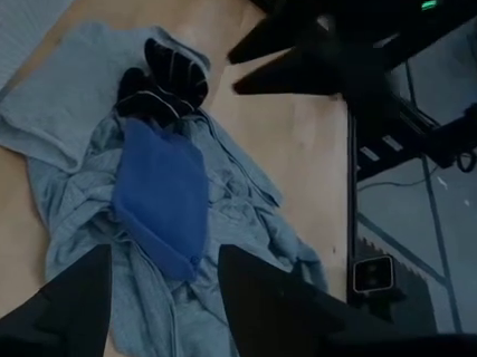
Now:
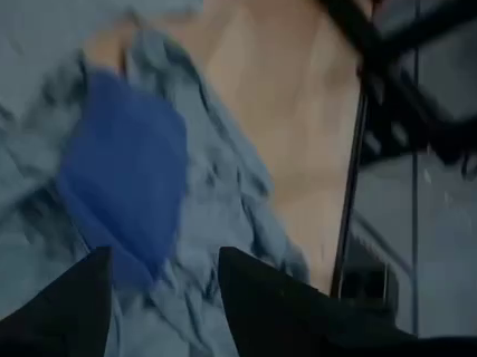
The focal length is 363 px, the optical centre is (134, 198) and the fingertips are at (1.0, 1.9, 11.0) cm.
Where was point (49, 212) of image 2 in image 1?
[108, 228]
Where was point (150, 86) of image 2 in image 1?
[169, 129]
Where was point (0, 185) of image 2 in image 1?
[73, 210]
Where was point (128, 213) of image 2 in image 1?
[168, 223]
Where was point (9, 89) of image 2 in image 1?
[70, 141]
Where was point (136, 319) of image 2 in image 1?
[184, 306]
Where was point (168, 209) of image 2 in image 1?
[197, 217]
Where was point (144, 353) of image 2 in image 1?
[193, 335]
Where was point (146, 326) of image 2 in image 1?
[192, 312]
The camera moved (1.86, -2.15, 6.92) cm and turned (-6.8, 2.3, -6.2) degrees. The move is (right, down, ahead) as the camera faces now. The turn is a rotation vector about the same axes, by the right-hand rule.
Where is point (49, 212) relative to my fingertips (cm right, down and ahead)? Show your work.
In image 1: (108, 228)
Lens distortion: small
With the camera's turn undone = (108, 228) rotated by (6.8, -2.3, 6.2) degrees = (93, 181)
Disparity in x = 93 - 49 = 44 px
Pixels from centre = 93 - 134 = -41 px
Depth = (focal length * move right - pixels from centre * move ahead) / disparity = (363 * 1.86 - (-41) * 6.92) / 44 = (675.18 - (-283.72)) / 44 = 958.9 / 44 = 21.8 cm
Right of the camera = (x - centre x) * depth / focal length = (49 - 134) * 21.8 / 363 = -5.1 cm
Down from the camera = (y - centre y) * depth / focal length = (212 - 198) * 21.8 / 363 = 0.8 cm
From the fingertips = (right, down, depth) - fingertips = (-5.1, 0.8, 21.8) - (1.0, 1.9, 11.0) = (-6.1, -1.1, 10.8) cm
Between the fingers? no
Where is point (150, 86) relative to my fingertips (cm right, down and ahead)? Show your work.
In image 1: (169, 129)
Lens distortion: small
With the camera's turn undone = (169, 129) rotated by (6.8, -2.3, 6.2) degrees = (165, 87)
Disparity in x = 165 - 150 = 15 px
Pixels from centre = 165 - 134 = 31 px
Depth = (focal length * move right - pixels from centre * move ahead) / disparity = (363 * 1.86 - 31 * 6.92) / 15 = (675.18 - 214.52) / 15 = 460.66 / 15 = 30.7 cm
Right of the camera = (x - centre x) * depth / focal length = (150 - 134) * 30.7 / 363 = 1.4 cm
Down from the camera = (y - centre y) * depth / focal length = (86 - 198) * 30.7 / 363 = -9.5 cm
From the fingertips = (right, down, depth) - fingertips = (1.4, -9.5, 30.7) - (1.0, 1.9, 11.0) = (0.4, -11.4, 19.7) cm
Between the fingers? no
